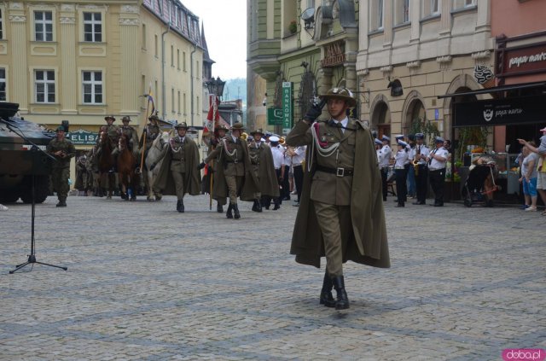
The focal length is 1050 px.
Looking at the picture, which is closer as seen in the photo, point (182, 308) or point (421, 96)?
point (182, 308)

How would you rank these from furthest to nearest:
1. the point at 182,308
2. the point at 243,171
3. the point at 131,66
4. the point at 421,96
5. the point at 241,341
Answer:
the point at 131,66 → the point at 421,96 → the point at 243,171 → the point at 182,308 → the point at 241,341

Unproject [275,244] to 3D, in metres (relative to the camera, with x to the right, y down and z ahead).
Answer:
(0.03, 0.88, 14.45)

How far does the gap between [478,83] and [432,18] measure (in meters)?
3.53

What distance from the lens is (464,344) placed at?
23.9ft

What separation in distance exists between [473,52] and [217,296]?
20.0 m

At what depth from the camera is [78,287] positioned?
10039mm

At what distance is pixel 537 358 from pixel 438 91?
2390 centimetres

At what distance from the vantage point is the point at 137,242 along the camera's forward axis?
48.2 feet

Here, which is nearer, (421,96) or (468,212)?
(468,212)

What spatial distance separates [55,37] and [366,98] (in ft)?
91.9

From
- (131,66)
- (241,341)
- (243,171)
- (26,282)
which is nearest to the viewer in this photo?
(241,341)

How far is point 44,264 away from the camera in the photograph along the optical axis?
11656 mm

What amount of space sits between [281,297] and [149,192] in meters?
18.4

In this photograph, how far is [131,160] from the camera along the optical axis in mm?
27297

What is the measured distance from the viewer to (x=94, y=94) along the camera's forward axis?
5906 cm

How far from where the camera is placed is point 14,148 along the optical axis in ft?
79.8

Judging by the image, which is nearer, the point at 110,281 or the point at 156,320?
the point at 156,320

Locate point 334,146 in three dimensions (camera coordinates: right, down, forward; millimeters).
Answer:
(518, -286, 8812)

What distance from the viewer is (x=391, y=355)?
272 inches

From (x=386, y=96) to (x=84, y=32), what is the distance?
2916cm

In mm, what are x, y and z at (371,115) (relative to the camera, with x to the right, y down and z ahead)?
(3313, -2180, 35375)

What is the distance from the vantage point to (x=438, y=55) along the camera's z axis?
98.3 ft
